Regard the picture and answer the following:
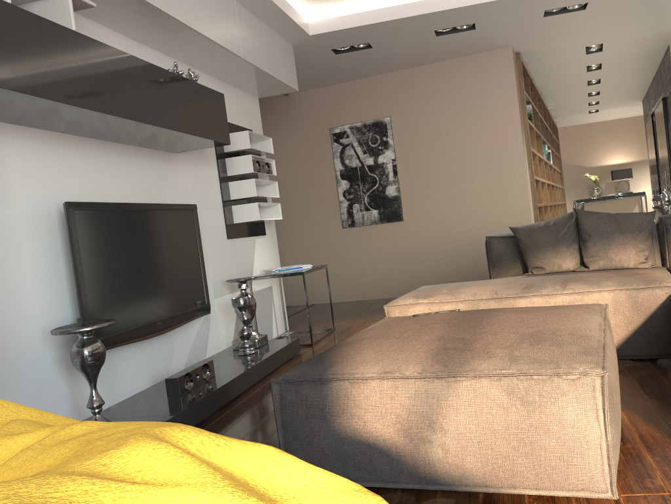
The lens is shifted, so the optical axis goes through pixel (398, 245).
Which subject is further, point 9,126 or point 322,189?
point 322,189

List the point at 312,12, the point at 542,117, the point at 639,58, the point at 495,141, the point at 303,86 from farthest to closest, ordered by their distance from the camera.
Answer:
1. the point at 542,117
2. the point at 639,58
3. the point at 303,86
4. the point at 495,141
5. the point at 312,12

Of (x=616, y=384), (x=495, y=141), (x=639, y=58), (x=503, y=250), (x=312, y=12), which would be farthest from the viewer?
(x=639, y=58)

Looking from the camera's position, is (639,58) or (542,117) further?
(542,117)

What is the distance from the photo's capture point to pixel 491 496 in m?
1.71

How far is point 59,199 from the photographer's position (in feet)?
8.82

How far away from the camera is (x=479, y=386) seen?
1.65 meters

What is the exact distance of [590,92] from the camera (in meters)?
9.01

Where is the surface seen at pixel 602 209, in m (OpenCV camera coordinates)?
(4.48, -0.80, 12.67)

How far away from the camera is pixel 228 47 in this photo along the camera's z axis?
12.4ft

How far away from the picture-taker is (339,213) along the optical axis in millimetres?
6723

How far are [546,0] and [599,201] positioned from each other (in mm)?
8155

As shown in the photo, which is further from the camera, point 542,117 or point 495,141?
point 542,117

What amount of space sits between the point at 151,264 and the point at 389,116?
3.87 meters

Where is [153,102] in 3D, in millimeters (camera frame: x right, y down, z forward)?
(-1215, -712, 2851)

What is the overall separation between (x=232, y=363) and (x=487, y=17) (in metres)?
3.53

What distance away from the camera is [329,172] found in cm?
673

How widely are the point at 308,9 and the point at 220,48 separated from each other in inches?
52.2

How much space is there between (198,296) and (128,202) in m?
0.70

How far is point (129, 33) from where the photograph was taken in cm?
330

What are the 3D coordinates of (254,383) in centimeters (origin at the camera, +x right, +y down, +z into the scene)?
(-84, 80, 336)

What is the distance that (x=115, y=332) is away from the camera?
2.76 metres

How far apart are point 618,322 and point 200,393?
2.12m
